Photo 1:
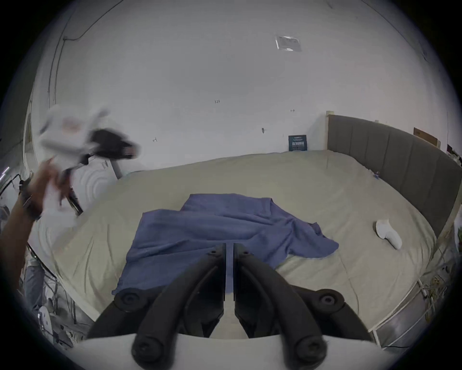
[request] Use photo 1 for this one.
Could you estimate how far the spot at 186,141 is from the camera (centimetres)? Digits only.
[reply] 111.1
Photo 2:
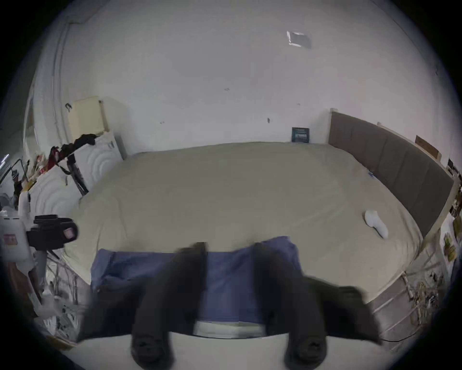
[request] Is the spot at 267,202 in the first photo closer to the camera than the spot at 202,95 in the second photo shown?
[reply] yep
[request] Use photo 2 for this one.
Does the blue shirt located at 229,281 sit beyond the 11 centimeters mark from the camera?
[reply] yep
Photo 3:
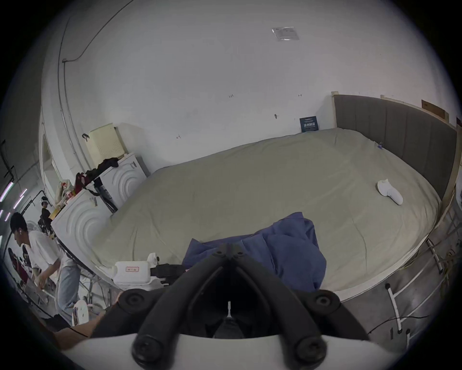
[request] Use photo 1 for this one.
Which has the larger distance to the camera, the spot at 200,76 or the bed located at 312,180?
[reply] spot at 200,76
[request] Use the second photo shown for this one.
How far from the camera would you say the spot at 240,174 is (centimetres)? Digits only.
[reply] 66.5
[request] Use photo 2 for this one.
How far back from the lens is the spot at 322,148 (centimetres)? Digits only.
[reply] 89.1
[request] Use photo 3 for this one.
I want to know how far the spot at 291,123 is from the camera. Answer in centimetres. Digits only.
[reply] 110.1
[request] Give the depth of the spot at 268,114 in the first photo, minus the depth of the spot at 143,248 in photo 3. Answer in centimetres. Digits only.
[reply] 52.5
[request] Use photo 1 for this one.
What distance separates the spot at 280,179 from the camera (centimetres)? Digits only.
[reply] 64.1
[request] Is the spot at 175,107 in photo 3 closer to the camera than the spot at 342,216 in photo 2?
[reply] nope
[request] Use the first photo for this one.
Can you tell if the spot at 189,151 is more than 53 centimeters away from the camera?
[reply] yep
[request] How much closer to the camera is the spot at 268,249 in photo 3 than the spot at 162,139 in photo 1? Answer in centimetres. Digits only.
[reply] 83.5
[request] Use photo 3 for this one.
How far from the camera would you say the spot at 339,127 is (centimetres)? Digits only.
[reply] 89.8
